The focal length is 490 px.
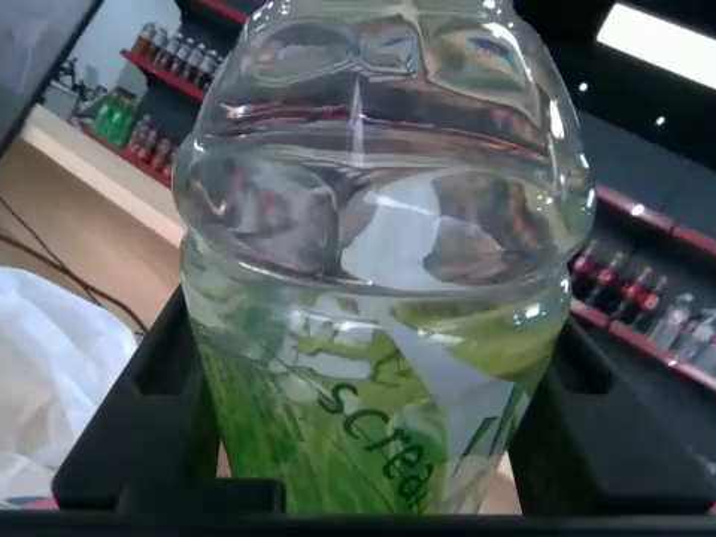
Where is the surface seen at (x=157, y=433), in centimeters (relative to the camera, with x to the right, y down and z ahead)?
(-3.0, 2.5, 7.0)

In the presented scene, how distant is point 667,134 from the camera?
2111 millimetres

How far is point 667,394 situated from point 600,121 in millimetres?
1138

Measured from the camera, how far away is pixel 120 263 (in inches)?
24.14

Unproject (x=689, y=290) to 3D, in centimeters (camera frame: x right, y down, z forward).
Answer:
(126.6, 8.4, 197.6)

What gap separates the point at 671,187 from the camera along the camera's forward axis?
2.08 metres

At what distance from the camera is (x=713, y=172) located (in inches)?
80.51

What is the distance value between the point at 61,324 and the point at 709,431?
2.16 meters

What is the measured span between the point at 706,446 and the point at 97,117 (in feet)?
9.24

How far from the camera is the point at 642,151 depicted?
6.985 feet

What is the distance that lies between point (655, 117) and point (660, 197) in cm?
34.8

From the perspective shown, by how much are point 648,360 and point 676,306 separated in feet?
0.75

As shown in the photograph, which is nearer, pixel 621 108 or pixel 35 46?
pixel 35 46

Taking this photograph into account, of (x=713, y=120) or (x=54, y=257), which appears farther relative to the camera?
(x=713, y=120)

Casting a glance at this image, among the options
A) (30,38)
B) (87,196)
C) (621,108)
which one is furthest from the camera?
(621,108)

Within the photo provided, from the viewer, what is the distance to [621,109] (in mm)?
2203

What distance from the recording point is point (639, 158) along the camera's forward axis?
212.9 centimetres

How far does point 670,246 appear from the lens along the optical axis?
1983mm

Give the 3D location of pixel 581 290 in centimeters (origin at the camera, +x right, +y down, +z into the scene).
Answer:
(86.5, 8.6, 198.5)

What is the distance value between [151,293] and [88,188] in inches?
6.48

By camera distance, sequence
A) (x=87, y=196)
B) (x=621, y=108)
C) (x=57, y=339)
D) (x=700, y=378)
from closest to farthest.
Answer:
1. (x=57, y=339)
2. (x=87, y=196)
3. (x=700, y=378)
4. (x=621, y=108)

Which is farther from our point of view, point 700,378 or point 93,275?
point 700,378

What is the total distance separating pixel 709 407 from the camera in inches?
72.44
